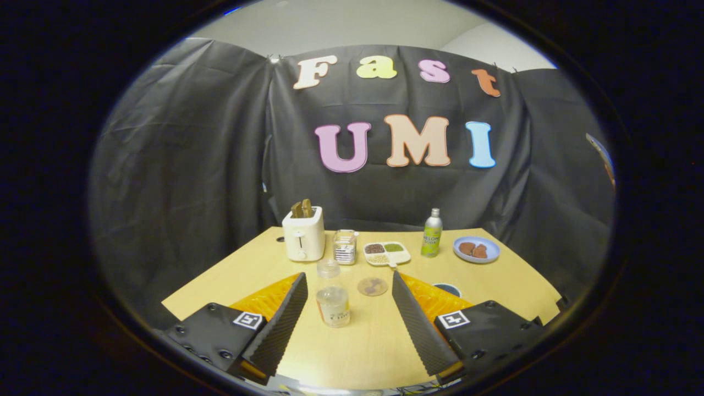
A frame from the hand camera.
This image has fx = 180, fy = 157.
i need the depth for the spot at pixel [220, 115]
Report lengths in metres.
0.600 m.
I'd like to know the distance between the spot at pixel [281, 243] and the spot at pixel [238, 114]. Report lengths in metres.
0.830 m.
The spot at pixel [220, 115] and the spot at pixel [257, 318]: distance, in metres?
1.031 m.
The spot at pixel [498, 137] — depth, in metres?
0.775 m.
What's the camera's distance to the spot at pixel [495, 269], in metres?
0.439 m.
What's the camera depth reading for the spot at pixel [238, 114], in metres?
0.700 m.
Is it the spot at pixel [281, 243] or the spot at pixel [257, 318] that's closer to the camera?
The spot at pixel [257, 318].
